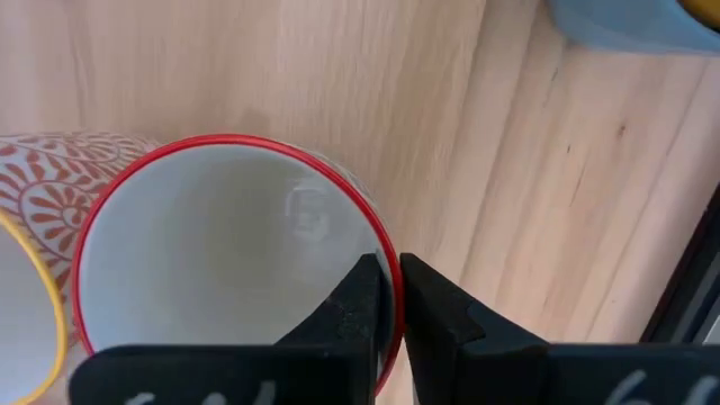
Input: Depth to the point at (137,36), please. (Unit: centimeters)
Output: The point at (137,36) sits about 18.1 centimeters away.
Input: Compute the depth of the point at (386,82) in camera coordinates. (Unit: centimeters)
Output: Somewhere near 17.6 centimeters.
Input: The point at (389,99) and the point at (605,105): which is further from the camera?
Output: The point at (605,105), I'd say.
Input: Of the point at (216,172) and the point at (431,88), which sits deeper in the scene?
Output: Probably the point at (431,88).
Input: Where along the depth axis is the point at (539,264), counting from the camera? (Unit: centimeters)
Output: Maybe 24.1 centimeters.
